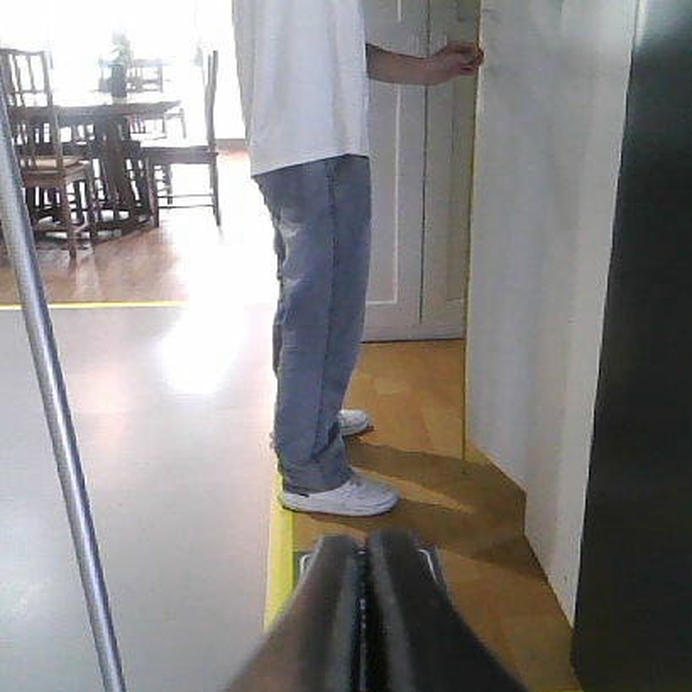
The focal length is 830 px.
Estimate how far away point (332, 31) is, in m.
1.613
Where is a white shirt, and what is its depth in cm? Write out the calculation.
Pixel: (302, 58)
Opposite edges: (241, 87), (366, 76)
Apparent size = √((366 − 241)² + (87 − 76)²) = 125 px
Real size ≈ 25.0 cm
Distance = focal length × real size / apparent size = 830 × 25.0 / 125 = 166.0 cm
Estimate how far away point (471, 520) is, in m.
1.923
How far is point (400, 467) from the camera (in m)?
2.168
